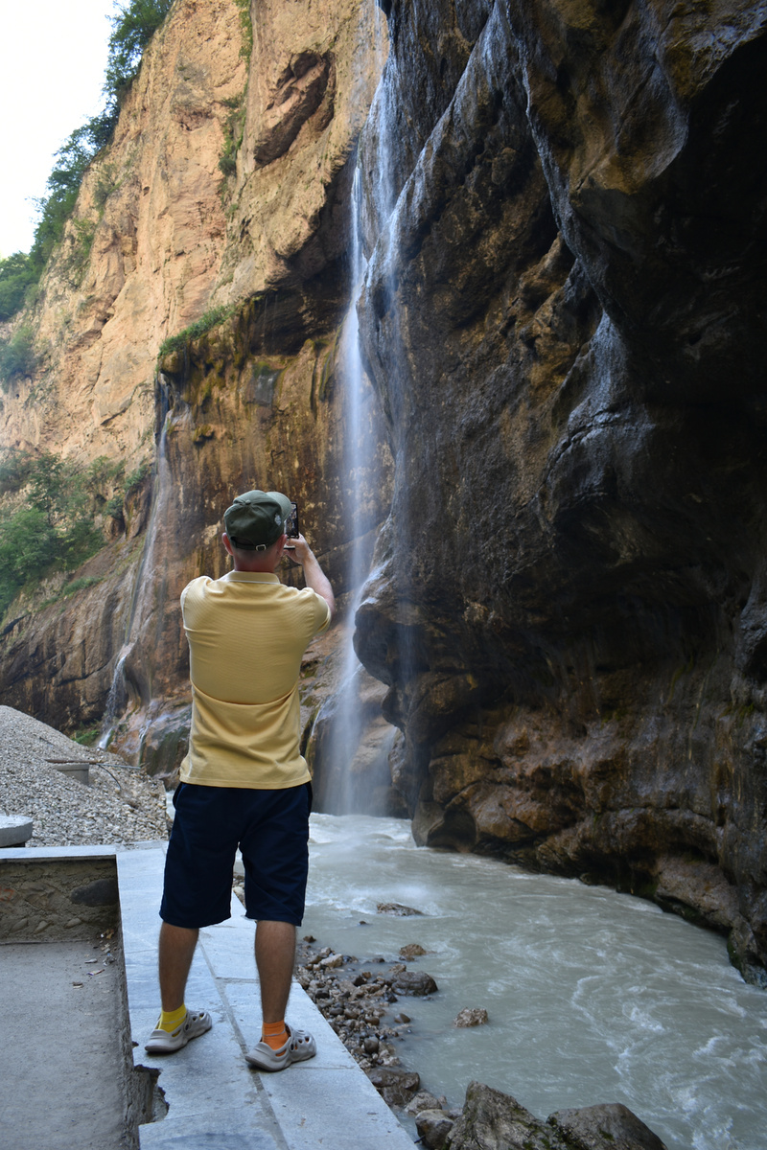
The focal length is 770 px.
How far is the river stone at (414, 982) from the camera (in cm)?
446.1
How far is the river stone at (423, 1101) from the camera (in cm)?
304.9
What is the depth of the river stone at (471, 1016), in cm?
395.7
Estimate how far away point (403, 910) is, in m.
6.348
